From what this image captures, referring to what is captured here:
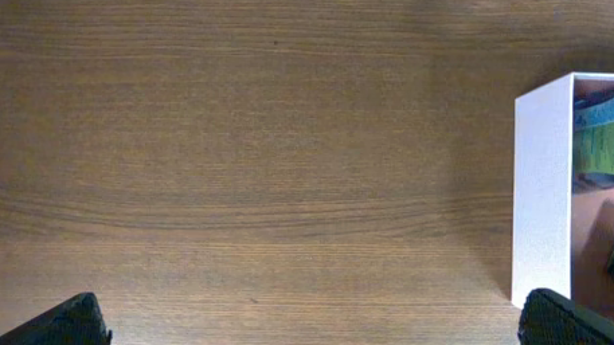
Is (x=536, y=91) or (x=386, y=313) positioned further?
(x=386, y=313)

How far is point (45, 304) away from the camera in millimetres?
416

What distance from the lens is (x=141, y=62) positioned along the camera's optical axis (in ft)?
1.386

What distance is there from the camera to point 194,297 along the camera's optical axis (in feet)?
1.339

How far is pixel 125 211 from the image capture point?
0.416 m

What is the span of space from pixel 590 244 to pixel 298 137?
28.7cm

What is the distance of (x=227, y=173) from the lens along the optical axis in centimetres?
41.2

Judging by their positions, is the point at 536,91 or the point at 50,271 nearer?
the point at 536,91

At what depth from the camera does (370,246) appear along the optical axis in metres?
0.401

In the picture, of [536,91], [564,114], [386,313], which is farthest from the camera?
[386,313]

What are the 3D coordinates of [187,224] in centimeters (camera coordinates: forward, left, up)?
(41.2, 11.1, -4.9)

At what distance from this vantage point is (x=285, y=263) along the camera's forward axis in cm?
40.5

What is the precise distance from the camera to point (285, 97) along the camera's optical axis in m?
0.413

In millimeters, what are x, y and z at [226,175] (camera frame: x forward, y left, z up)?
(412, 75, -2)

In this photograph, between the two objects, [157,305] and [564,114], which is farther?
[157,305]

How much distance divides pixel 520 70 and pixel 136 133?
0.369m

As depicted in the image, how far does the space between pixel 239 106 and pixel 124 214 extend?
148 mm

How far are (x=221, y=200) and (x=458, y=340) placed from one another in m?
0.252

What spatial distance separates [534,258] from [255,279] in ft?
0.788

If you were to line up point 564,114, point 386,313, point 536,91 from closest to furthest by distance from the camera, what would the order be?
point 564,114 → point 536,91 → point 386,313

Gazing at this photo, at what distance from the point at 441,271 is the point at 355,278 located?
0.079 meters

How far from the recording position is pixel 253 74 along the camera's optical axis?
416 mm

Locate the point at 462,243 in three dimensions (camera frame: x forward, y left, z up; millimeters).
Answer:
(397, -143, -65)
